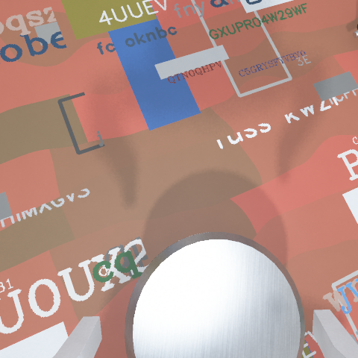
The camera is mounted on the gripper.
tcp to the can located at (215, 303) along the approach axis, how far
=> The can located at (215, 303) is 21 millimetres ahead.
